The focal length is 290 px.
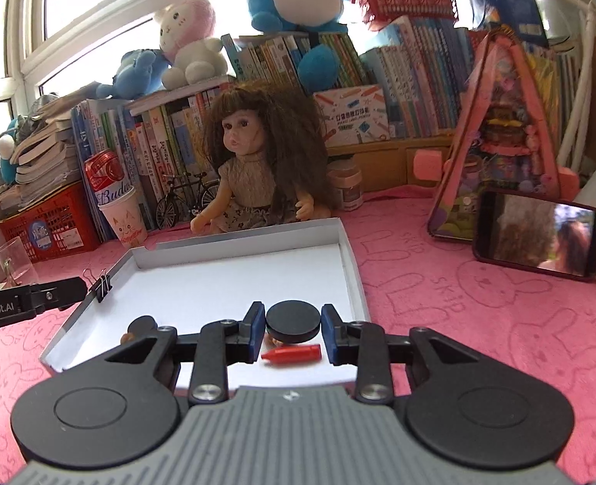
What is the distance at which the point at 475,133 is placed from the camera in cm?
24.8

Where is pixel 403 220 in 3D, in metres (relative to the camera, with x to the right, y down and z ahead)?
(0.150, -0.031, 0.391)

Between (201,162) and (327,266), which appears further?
(201,162)

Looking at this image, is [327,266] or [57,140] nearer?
[327,266]

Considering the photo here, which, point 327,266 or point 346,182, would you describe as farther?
point 346,182

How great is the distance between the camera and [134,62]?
0.434 metres

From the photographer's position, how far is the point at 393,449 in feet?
0.128

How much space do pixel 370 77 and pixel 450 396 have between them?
53.6 centimetres

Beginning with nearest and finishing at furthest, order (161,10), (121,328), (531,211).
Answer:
(531,211) < (121,328) < (161,10)

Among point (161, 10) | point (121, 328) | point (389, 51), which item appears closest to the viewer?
point (121, 328)

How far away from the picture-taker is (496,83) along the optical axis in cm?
21.1

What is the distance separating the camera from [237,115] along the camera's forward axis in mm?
357

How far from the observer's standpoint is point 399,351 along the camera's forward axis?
0.086 meters

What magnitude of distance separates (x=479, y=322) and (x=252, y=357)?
0.675 ft

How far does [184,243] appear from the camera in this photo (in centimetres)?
37.1

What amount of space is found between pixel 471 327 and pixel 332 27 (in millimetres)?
554

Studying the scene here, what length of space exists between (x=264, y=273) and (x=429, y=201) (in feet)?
0.957

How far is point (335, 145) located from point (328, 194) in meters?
0.110

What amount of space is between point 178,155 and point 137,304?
1.038 ft

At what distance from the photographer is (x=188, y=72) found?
43.5cm

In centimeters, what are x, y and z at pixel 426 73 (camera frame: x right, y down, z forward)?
(23.5, -30.5, 42.0)

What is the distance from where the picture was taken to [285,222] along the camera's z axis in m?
0.417

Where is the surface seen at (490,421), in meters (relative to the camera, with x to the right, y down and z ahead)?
(0.039, 0.036, 0.040)
